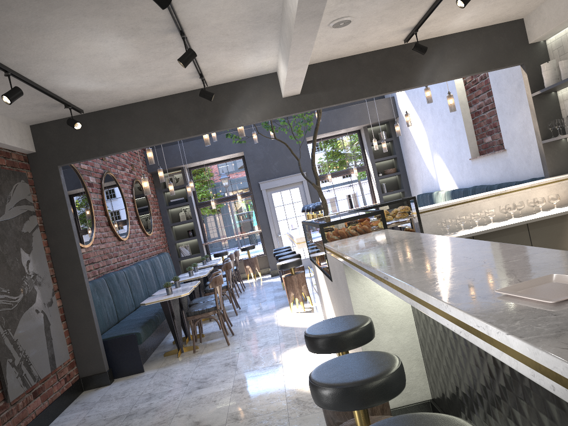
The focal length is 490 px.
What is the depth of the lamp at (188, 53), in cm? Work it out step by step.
Edge pixels: (182, 37), (195, 57)
True span ≈ 19.0 cm
Apparent span = √((195 − 182)² + (57 − 37)²) = 24 px
Depth = focal length × true span / apparent span = 490 × 19.0 / 24 = 387.9 cm
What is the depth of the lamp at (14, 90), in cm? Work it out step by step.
Edge pixels: (5, 72), (22, 96)
True span ≈ 22.0 cm
Apparent span = √((22 − 5)² + (96 − 72)²) = 29 px
Depth = focal length × true span / apparent span = 490 × 22.0 / 29 = 371.7 cm
